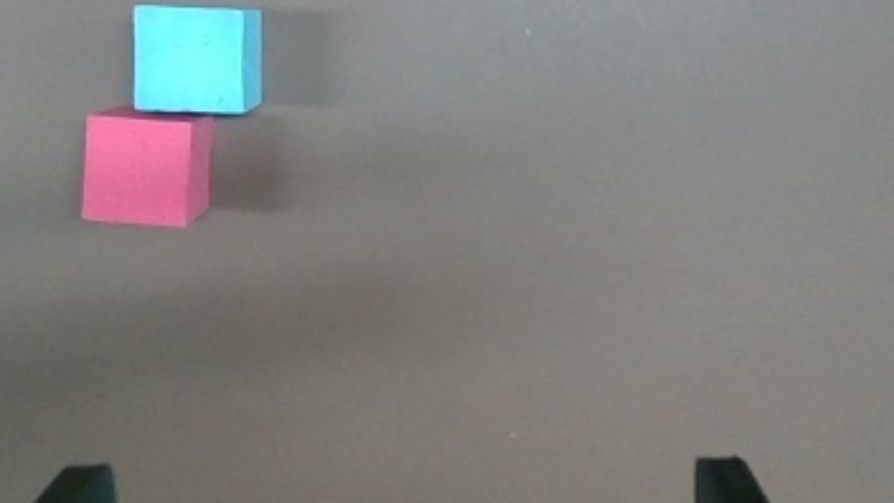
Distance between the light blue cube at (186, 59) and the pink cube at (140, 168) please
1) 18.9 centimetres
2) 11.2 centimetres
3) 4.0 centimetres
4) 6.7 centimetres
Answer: 4)
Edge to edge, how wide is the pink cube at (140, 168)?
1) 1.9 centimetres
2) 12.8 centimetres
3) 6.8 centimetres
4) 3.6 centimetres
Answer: 3)
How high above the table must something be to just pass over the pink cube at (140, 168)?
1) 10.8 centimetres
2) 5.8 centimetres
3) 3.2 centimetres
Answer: 2)
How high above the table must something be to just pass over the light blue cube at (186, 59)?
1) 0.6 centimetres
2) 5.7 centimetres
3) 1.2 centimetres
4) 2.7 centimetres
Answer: 2)
